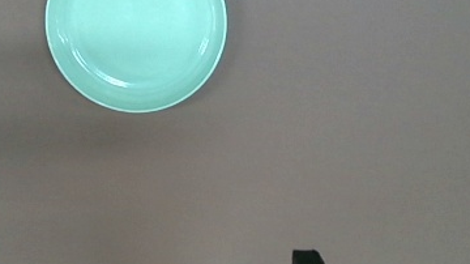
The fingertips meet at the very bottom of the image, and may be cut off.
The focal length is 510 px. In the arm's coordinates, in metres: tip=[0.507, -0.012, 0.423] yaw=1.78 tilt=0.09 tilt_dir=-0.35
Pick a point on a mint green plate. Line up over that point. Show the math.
Mint green plate: pixel (135, 22)
Where the gripper would land: (180, 58)
Offset right in the image ≈ -0.052 m
Offset up in the image ≈ 0.041 m
Image right, in the arm's axes = (cos(yaw), sin(yaw)) = (cos(1.78), sin(1.78)) = (-0.208, 0.978)
Image up, in the arm's axes = (-sin(yaw), cos(yaw)) = (-0.978, -0.208)
Move = offset right * image right + offset up * image up = -0.052 * (-0.208, 0.978) + 0.041 * (-0.978, -0.208) = (-0.029, -0.059) m
Target = tip + move = (0.507, -0.012) + (-0.029, -0.059) = (0.478, -0.071) m
Distance to move = sqrt((-0.029)^2 + (-0.059)^2) = 0.066 m
Lined up already (within 0.02 m)? 0.066 >= 0.02, so no
